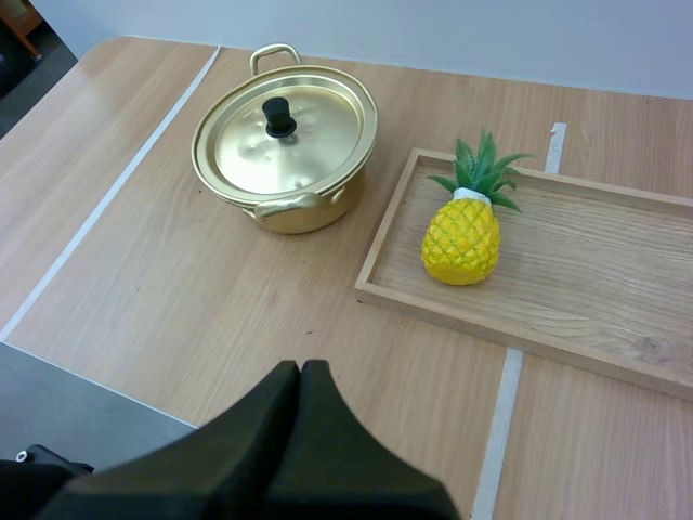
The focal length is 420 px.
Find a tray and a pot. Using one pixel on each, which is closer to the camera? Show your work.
Tray: pixel (606, 294), depth ≈ 32.8 cm
Pot: pixel (284, 146), depth ≈ 36.1 cm
Compare the depths: 32.8 < 36.1
Answer: tray
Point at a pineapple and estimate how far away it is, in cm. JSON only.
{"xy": [462, 237], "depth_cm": 30.4}
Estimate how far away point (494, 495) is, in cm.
28.0
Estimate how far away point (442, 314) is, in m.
0.33
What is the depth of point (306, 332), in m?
0.36
